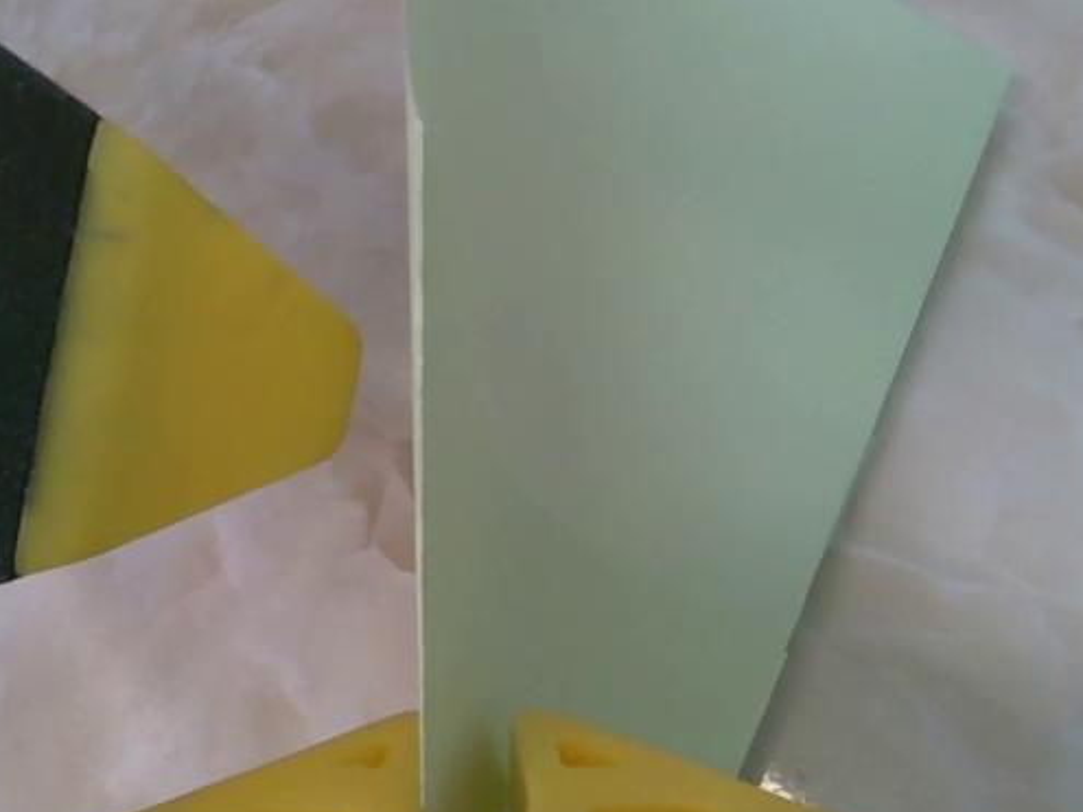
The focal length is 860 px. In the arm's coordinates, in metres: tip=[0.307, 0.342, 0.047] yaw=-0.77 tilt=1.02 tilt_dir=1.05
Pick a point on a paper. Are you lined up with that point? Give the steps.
Paper: pixel (703, 149)
Spot straight below the gripper: (479, 752)
Error right in the picture ≈ 0.035 m
Error up in the picture ≈ 0.102 m
Picture right, in the arm's axes = (cos(yaw), sin(yaw)) = (cos(-0.77), sin(-0.77)) = (0.718, -0.696)
Picture up, in the arm's axes = (-sin(yaw), cos(yaw)) = (0.696, 0.718)
Move = error right × picture right + error up × picture up = 0.035 × (0.718, -0.696) + 0.102 × (0.696, 0.718) = (0.096, 0.049) m
New position = tip + move = (0.307, 0.342) + (0.096, 0.049) = (0.403, 0.391) m
Distance to move = √(0.096² + 0.049²) = 0.108 m
Lined up (within 0.02 m)? 0.108 ≥ 0.02, so no
